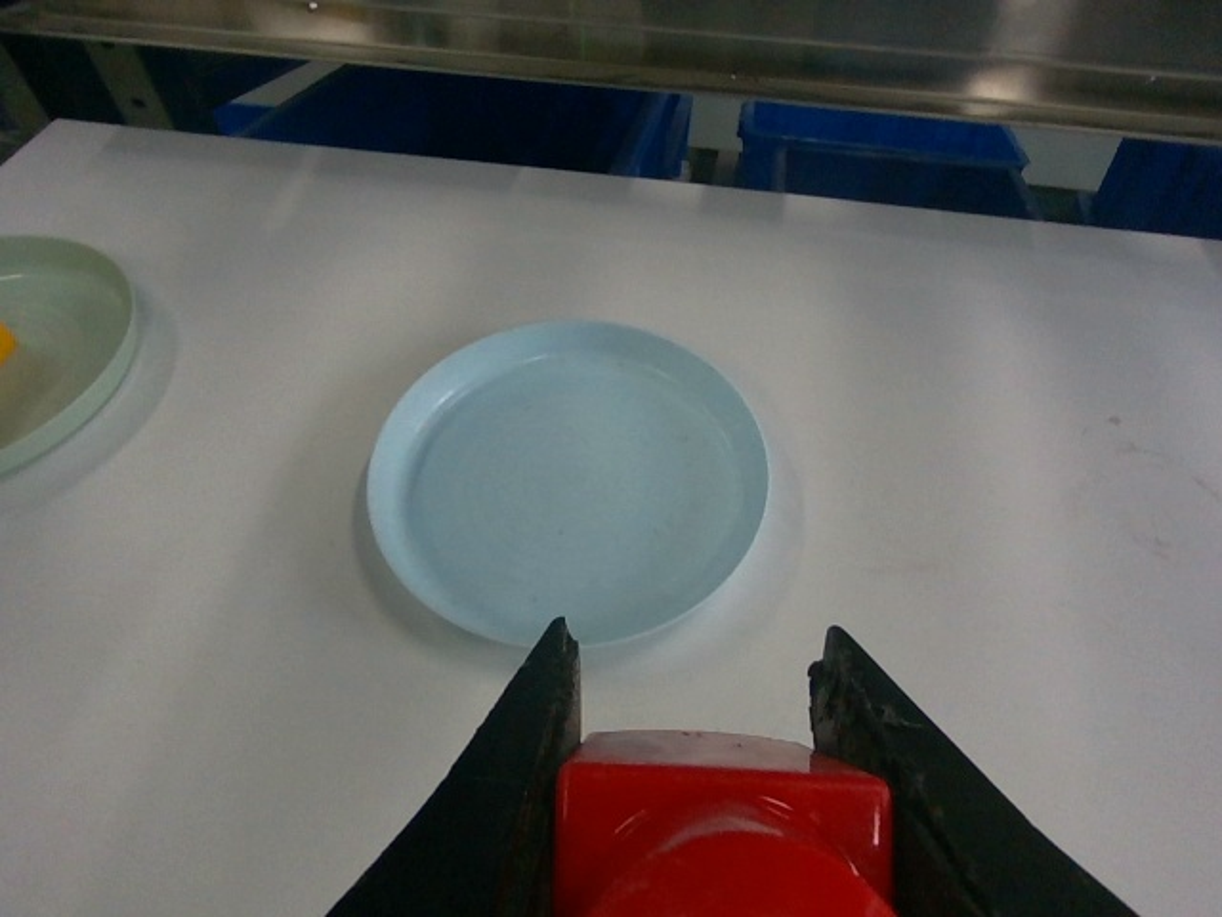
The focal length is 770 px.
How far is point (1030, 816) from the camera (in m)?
0.28
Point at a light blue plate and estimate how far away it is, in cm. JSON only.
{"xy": [569, 469], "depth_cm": 37.1}
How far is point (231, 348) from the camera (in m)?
0.42
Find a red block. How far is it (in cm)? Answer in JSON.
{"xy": [676, 822], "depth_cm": 7.3}
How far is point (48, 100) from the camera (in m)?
0.65
